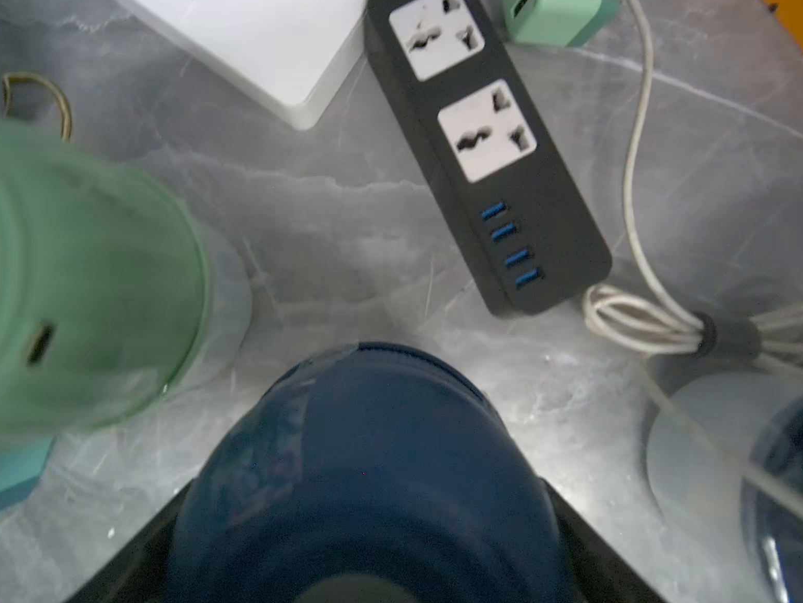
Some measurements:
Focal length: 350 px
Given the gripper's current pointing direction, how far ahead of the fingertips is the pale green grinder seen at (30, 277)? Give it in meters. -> 0.009 m.
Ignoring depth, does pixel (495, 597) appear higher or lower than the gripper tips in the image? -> Lower.
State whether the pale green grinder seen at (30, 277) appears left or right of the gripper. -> Left.
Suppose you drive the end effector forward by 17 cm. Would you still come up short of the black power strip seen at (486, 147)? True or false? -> False.
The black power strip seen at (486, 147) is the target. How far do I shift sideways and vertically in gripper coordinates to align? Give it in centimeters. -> Right by 4.9 cm / up by 7.5 cm.
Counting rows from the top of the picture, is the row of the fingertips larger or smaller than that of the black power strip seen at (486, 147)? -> Larger.
